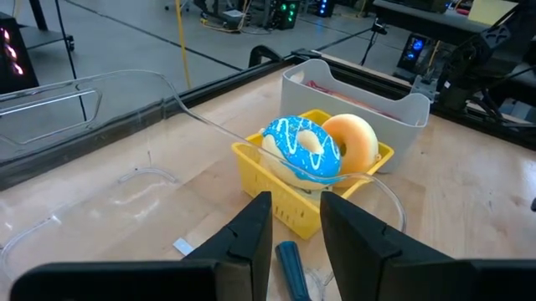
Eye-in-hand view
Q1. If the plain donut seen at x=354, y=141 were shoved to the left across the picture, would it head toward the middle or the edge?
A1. the middle

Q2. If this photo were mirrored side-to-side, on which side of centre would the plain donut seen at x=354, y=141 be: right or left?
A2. left

